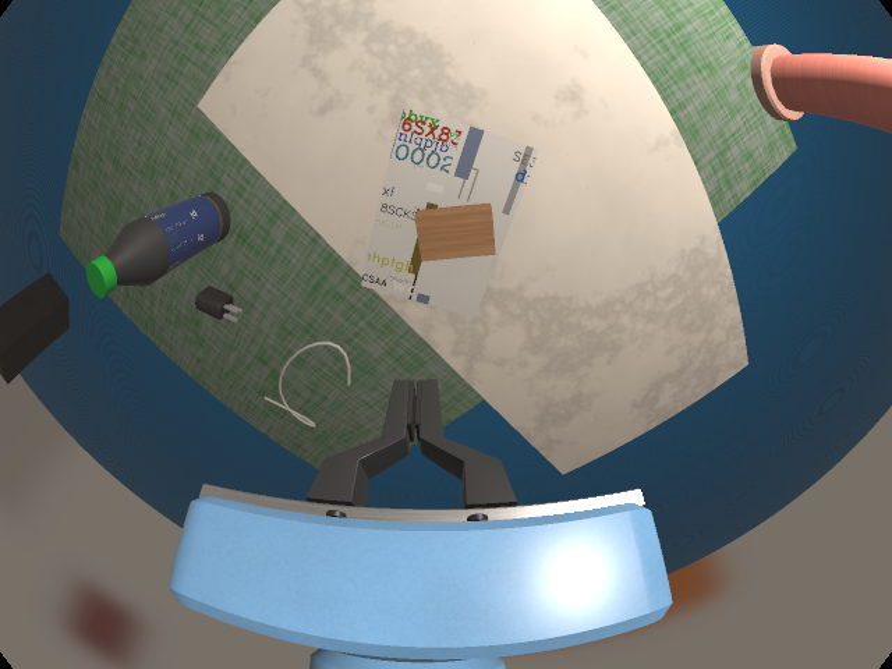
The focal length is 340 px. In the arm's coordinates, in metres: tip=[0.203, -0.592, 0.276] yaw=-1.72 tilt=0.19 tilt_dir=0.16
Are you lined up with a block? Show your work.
Block: pixel (455, 232)
Going straight down, the gripper lands at: (444, 238)
Error right in the picture ≈ 0.008 m
Error up in the picture ≈ 0.006 m
Picture right, in the arm's axes = (cos(yaw), sin(yaw)) = (cos(-1.72), sin(-1.72)) = (-0.149, -0.989)
Picture up, in the arm's axes = (-sin(yaw), cos(yaw)) = (0.989, -0.149)
Move = error right × picture right + error up × picture up = 0.008 × (-0.149, -0.989) + 0.006 × (0.989, -0.149) = (0.005, -0.009) m
New position = tip + move = (0.203, -0.592) + (0.005, -0.009) = (0.208, -0.601) m
Length of the move = √(0.005² + (-0.009)²) = 0.010 m
Lined up (within 0.02 m)? 0.010 < 0.02, so yes
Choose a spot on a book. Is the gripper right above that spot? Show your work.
Book: pixel (435, 180)
Going straight down, the gripper lands at: (444, 238)
Error right in the picture ≈ -0.009 m
Error up in the picture ≈ 0.046 m
Picture right, in the arm's axes = (cos(yaw), sin(yaw)) = (cos(-1.72), sin(-1.72)) = (-0.149, -0.989)
Picture up, in the arm's axes = (-sin(yaw), cos(yaw)) = (0.989, -0.149)
Move = error right × picture right + error up × picture up = -0.009 × (-0.149, -0.989) + 0.046 × (0.989, -0.149) = (0.047, 0.002) m
New position = tip + move = (0.203, -0.592) + (0.047, 0.002) = (0.250, -0.590) m
Length of the move = √(0.047² + 0.002²) = 0.047 m
Lined up (within 0.02 m)? 0.047 ≥ 0.02, so no
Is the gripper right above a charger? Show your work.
Charger: pixel (216, 304)
Going straight down, the gripper lands at: (444, 238)
Error right in the picture ≈ -0.257 m
Error up in the picture ≈ -0.061 m
Picture right, in the arm's axes = (cos(yaw), sin(yaw)) = (cos(-1.72), sin(-1.72)) = (-0.149, -0.989)
Picture up, in the arm's axes = (-sin(yaw), cos(yaw)) = (0.989, -0.149)
Move = error right × picture right + error up × picture up = -0.257 × (-0.149, -0.989) + (-0.061) × (0.989, -0.149) = (-0.022, 0.263) m
New position = tip + move = (0.203, -0.592) + (-0.022, 0.263) = (0.181, -0.329) m
Length of the move = √((-0.022)² + 0.263²) = 0.264 m
Lined up (within 0.02 m)? 0.264 ≥ 0.02, so no
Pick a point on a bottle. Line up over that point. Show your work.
Bottle: pixel (159, 243)
Going straight down, the gripper lands at: (444, 238)
Error right in the picture ≈ -0.230 m
Error up in the picture ≈ 0.036 m
Picture right, in the arm's axes = (cos(yaw), sin(yaw)) = (cos(-1.72), sin(-1.72)) = (-0.149, -0.989)
Picture up, in the arm's axes = (-sin(yaw), cos(yaw)) = (0.989, -0.149)
Move = error right × picture right + error up × picture up = -0.230 × (-0.149, -0.989) + 0.036 × (0.989, -0.149) = (0.070, 0.222) m
New position = tip + move = (0.203, -0.592) + (0.070, 0.222) = (0.273, -0.370) m
Length of the move = √(0.070² + 0.222²) = 0.233 m
Lined up already (within 0.02 m)? 0.233 ≥ 0.02, so no
